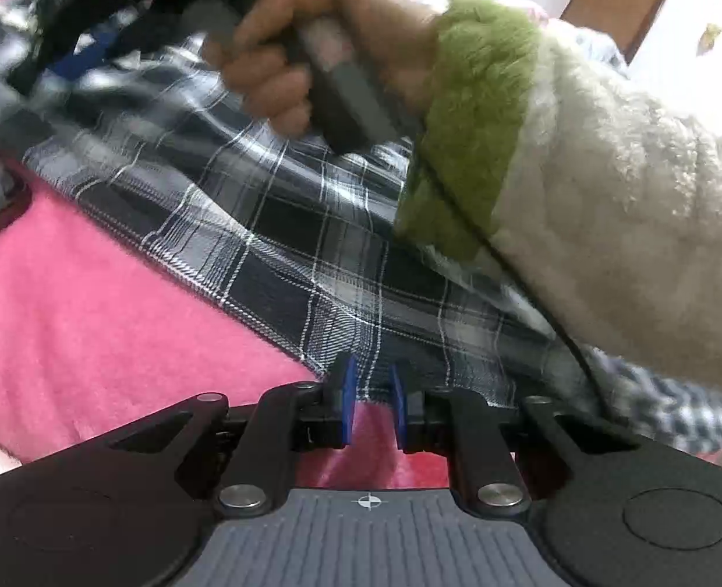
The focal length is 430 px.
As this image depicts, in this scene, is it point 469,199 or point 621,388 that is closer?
point 469,199

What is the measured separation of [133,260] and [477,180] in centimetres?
14.7

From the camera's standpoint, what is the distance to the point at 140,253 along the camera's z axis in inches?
5.49

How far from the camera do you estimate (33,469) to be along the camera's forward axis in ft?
0.199

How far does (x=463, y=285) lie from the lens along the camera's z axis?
0.246m

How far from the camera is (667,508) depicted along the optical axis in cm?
5.3

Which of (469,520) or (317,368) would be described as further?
(317,368)

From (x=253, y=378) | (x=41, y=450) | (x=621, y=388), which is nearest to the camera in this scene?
(x=41, y=450)

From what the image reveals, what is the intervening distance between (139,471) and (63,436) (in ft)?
0.164

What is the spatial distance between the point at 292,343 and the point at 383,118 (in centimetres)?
10.7

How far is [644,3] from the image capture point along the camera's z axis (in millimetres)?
1712

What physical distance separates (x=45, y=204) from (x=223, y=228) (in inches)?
2.96

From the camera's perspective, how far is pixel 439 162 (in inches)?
7.51

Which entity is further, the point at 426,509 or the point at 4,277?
the point at 4,277

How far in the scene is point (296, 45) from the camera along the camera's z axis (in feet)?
0.561

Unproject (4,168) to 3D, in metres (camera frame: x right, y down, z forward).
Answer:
(-0.139, -0.045, 0.122)

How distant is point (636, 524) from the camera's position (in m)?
0.052

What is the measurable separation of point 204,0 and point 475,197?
0.161m

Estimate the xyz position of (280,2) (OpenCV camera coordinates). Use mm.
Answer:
(-36, -123, 154)

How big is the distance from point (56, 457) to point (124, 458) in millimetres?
15

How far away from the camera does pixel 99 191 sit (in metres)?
0.143

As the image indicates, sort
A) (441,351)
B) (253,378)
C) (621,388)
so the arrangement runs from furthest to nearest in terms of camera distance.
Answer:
(621,388) → (441,351) → (253,378)

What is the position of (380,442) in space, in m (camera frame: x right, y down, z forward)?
(0.007, 0.052, 0.146)
